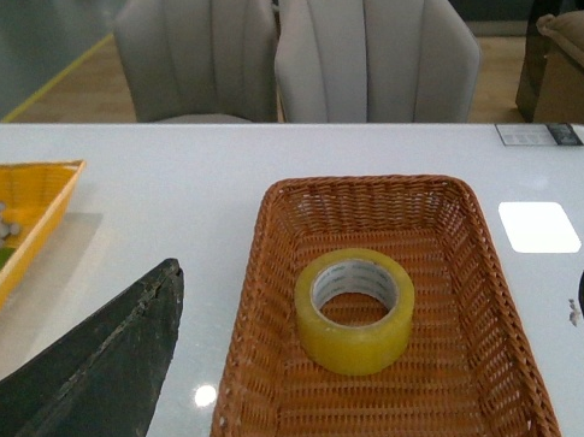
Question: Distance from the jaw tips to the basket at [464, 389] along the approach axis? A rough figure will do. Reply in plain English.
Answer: Around 19cm forward.

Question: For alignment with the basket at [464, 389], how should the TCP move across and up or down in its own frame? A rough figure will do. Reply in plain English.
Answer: The gripper should go 10cm to the right and 31cm down.

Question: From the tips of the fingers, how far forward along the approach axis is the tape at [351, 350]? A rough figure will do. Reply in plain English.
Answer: The tape is 20cm ahead.

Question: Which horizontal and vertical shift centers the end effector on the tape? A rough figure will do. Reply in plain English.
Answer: Approximately 0cm to the left and 27cm down.

